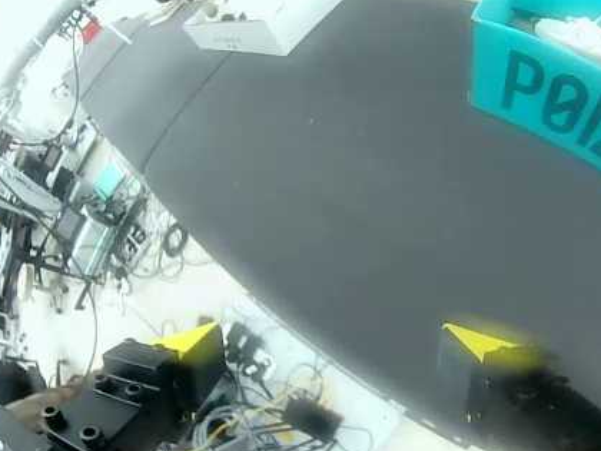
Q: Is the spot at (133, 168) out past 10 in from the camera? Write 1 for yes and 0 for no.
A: 1
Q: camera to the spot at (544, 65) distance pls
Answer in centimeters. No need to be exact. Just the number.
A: 21
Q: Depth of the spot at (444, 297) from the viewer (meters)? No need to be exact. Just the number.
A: 0.31
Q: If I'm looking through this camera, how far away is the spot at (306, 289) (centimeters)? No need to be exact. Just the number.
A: 38
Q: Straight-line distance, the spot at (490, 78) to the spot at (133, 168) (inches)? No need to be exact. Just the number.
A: 30
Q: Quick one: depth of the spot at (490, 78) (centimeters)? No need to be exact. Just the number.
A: 29
